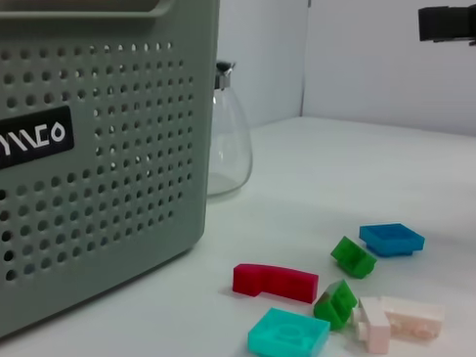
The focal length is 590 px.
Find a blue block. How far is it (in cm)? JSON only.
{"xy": [289, 337], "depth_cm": 29.2}
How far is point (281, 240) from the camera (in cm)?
44.7
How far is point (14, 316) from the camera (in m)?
0.303
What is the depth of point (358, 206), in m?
0.523
